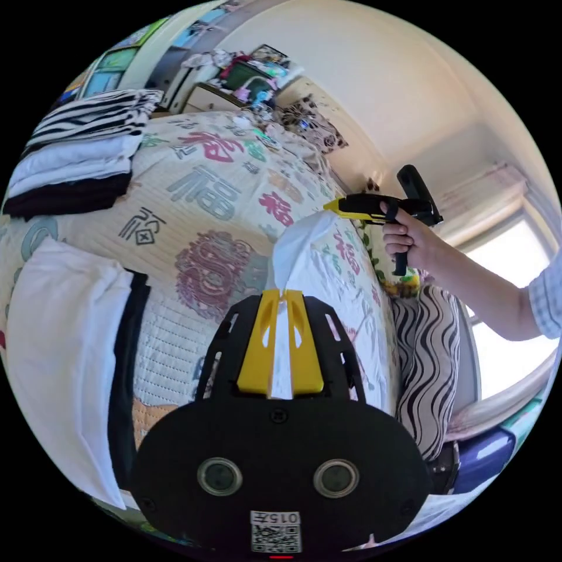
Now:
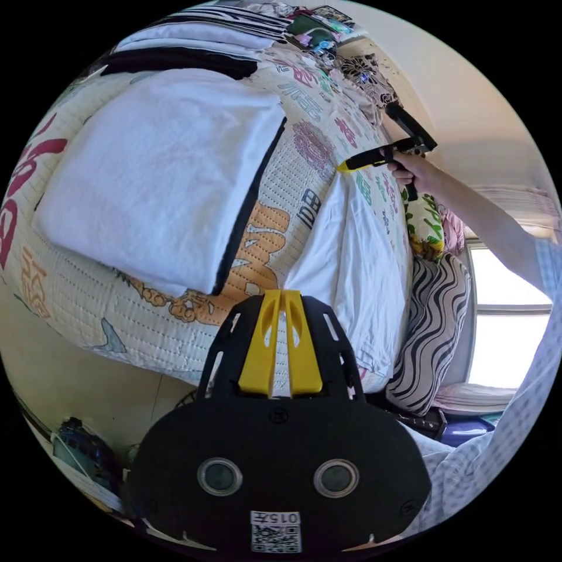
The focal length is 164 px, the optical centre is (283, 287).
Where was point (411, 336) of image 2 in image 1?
[405, 391]
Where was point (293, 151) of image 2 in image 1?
[176, 307]
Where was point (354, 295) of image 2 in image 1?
hidden
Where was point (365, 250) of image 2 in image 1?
hidden
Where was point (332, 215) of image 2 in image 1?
hidden
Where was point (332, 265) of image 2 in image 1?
hidden
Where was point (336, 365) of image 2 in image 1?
on the gripper
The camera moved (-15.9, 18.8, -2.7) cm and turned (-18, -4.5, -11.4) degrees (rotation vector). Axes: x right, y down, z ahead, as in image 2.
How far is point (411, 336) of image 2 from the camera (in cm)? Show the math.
Same point in image 1: (405, 391)
Lens distortion: too large to triangulate
Depth by eye ≈ 84.0 cm
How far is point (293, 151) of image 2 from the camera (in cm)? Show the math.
Same point in image 1: (176, 307)
Lens distortion: too large to triangulate
Depth by eye ≈ 25.1 cm
